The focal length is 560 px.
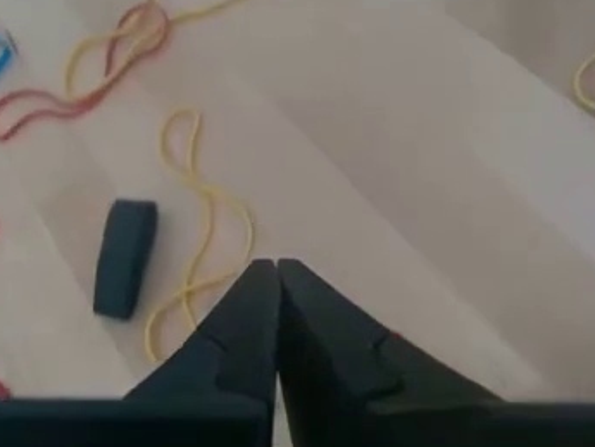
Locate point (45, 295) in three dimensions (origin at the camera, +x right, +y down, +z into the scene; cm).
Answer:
(-13.7, 4.0, 29.3)

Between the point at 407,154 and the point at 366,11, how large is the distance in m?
0.085

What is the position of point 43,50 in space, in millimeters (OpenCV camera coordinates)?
(-167, -114, 347)

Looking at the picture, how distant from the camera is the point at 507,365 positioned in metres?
0.235

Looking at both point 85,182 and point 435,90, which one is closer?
point 435,90

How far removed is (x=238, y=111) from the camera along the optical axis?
0.979 ft

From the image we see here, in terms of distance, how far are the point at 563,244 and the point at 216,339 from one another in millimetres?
206

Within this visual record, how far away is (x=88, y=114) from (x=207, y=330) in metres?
0.281

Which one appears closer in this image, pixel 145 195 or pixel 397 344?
pixel 397 344

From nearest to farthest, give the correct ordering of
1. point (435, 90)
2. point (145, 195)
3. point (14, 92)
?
1. point (435, 90)
2. point (145, 195)
3. point (14, 92)

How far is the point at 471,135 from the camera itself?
0.265 metres

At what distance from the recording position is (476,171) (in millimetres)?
260

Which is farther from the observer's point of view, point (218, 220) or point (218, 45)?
point (218, 45)

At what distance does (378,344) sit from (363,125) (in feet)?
0.698

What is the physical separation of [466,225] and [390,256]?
3.5cm

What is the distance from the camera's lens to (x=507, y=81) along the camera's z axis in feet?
0.883

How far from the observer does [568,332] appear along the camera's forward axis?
0.768 feet

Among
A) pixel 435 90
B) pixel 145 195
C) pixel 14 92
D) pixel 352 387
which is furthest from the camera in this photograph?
pixel 14 92

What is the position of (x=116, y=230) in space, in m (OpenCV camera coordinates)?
(-0.091, 0.003, 0.273)

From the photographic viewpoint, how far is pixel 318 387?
0.271ft

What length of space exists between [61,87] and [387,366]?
32.5 centimetres

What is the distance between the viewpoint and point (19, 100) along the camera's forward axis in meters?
0.340

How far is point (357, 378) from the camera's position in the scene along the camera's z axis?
6.9cm
